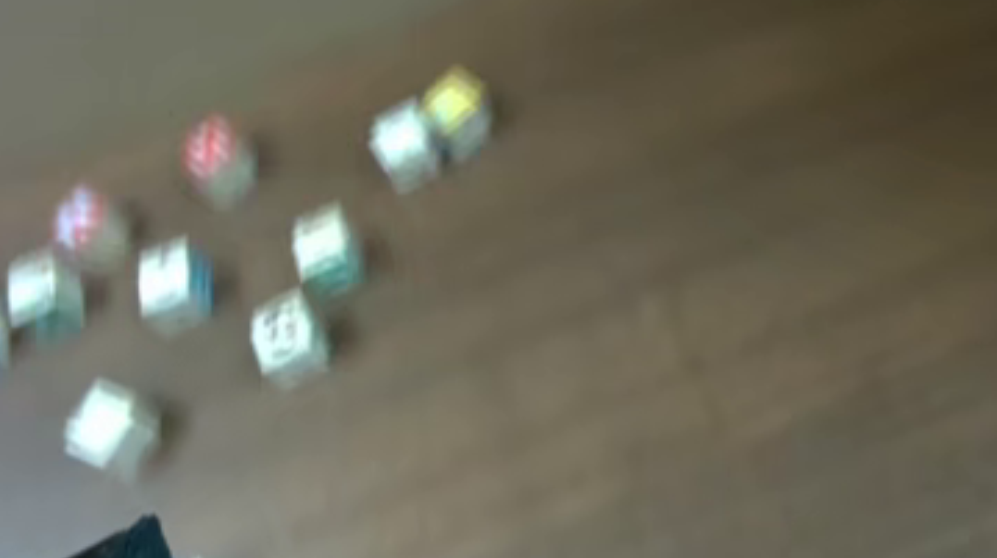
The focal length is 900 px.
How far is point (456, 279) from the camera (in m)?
0.540
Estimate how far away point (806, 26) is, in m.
0.605
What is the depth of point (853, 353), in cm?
47.9
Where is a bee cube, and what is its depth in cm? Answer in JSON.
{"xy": [290, 342], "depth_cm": 50.1}
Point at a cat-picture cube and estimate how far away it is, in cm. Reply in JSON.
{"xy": [43, 279], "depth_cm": 54.8}
